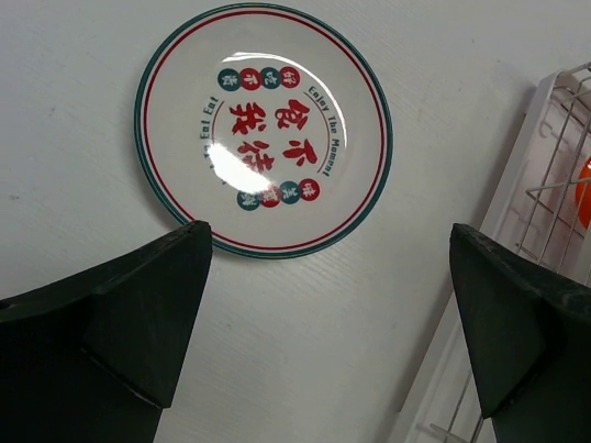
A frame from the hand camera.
- What advance is still needed to bring the fingertips level with the plate seen at (265,132)?
- about 0.167 m
- Forward gap along the gripper's axis between gripper tips and the dish rack seen at (525,192)?
- about 0.191 m
- How far is the dish rack seen at (525,192) displaced sideways from the gripper fingers?
- right: 0.191 m
- how far left or right do the fingers have to go to be in line with the plate seen at (265,132)
- left: 0.058 m
